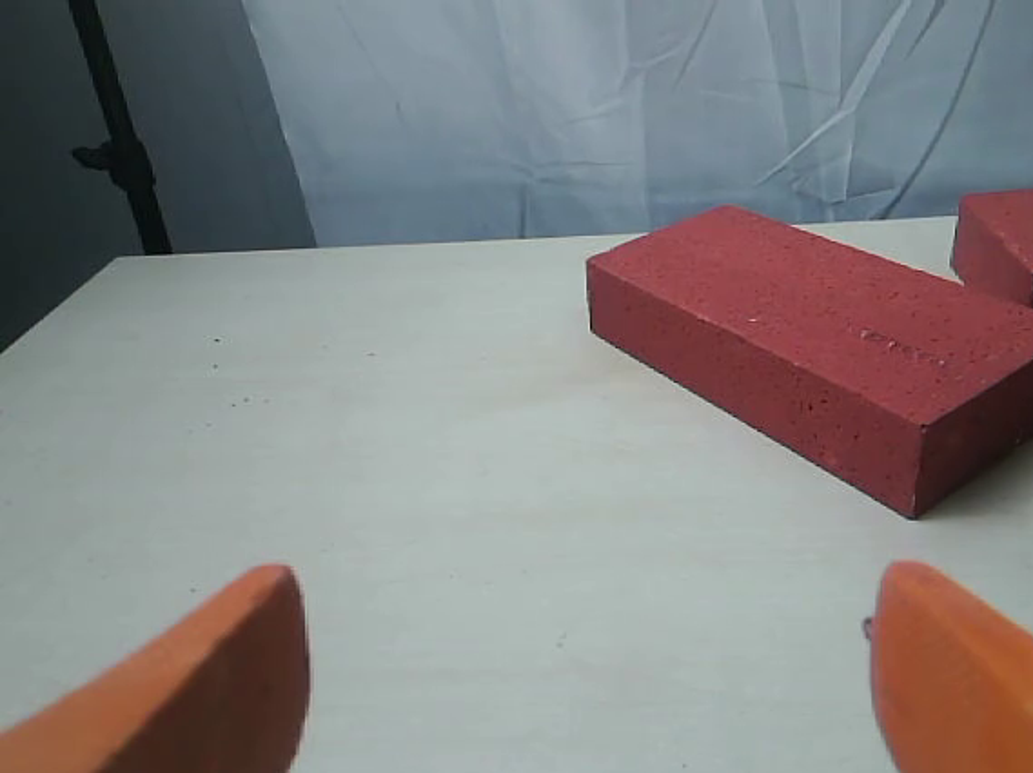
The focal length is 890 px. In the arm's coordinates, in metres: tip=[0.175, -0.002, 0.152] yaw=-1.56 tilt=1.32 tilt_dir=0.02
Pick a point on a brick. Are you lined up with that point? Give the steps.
Brick: at (890, 372)
Spot straight below the gripper: below the picture
Error right in the picture ≈ 0.134 m
Error up in the picture ≈ 0.260 m
Picture right, in the arm's axes = (cos(yaw), sin(yaw)) = (cos(-1.56), sin(-1.56)) = (0.011, -1.000)
Picture up, in the arm's axes = (-sin(yaw), cos(yaw)) = (1.000, 0.011)
Move = error right × picture right + error up × picture up = 0.134 × (0.011, -1.000) + 0.260 × (1.000, 0.011) = (0.261, -0.131) m
New position = tip + move = (0.175, -0.002) + (0.261, -0.131) = (0.436, -0.133) m
Length of the move = √(0.261² + (-0.131)²) = 0.292 m
Lined up (within 0.02 m)? 0.292 ≥ 0.02, so no
